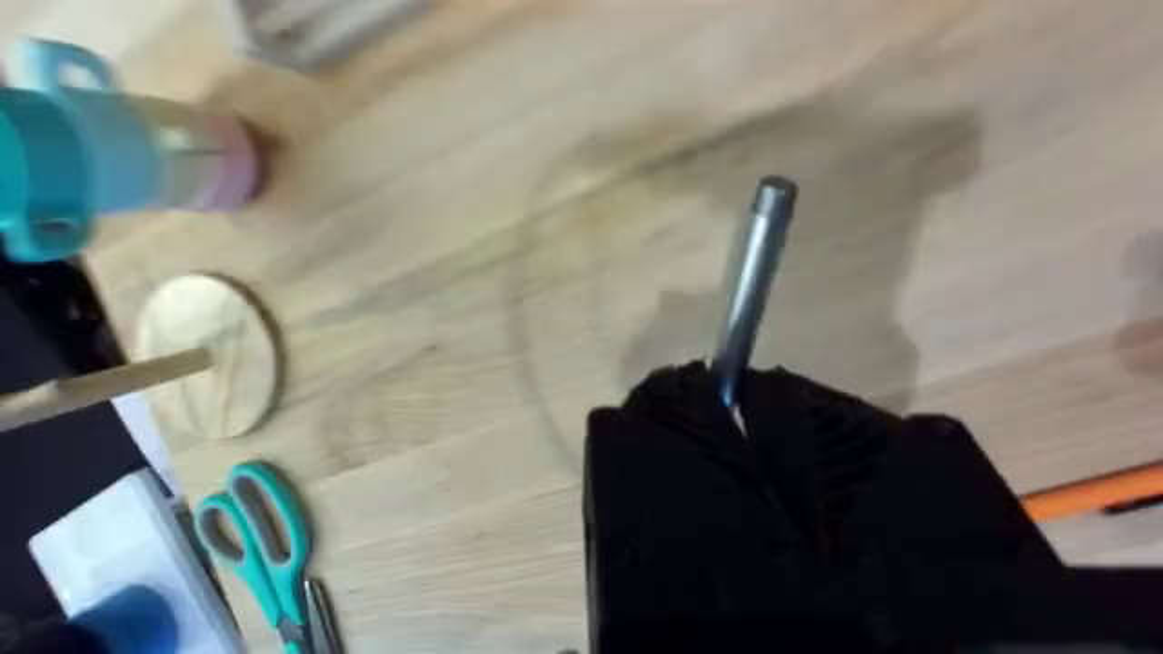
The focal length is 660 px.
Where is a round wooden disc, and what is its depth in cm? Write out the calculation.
Pixel: (200, 315)
Edges: (184, 277), (232, 436)
Size in pixels = √((232 − 184)² + (436 − 277)²) = 166 px
Actual size ≈ 10.0 cm
Distance = focal length × actual size / size in pixels = 660 × 10.0 / 166 = 39.8 cm
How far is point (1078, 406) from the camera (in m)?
0.28
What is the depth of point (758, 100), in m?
0.29
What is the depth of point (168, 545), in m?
0.54
